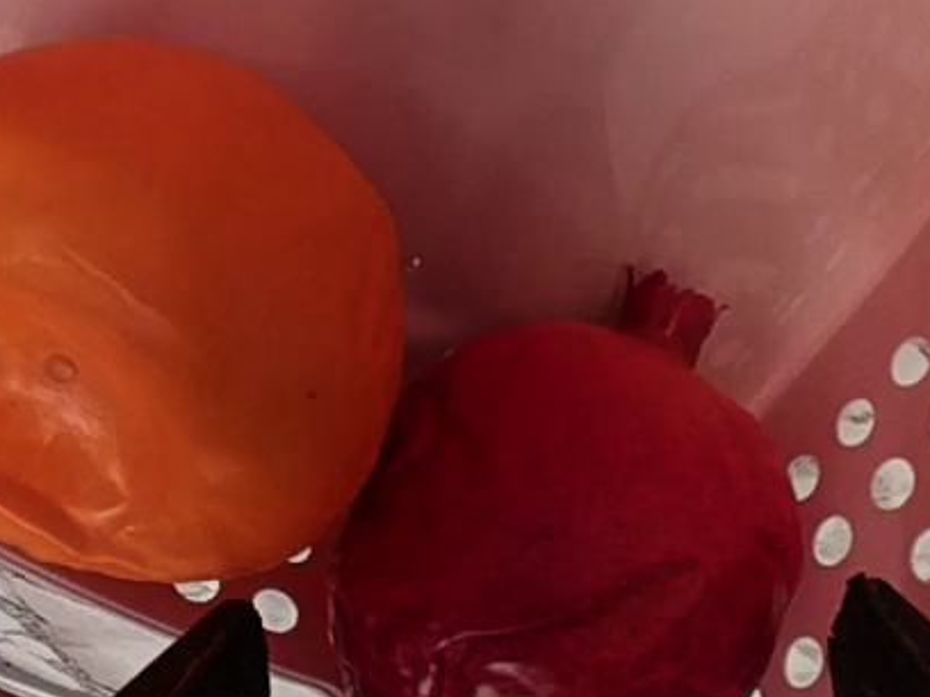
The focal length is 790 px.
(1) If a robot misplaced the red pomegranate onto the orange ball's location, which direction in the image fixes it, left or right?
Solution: Right.
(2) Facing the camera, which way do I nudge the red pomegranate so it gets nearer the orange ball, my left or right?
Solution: Right.
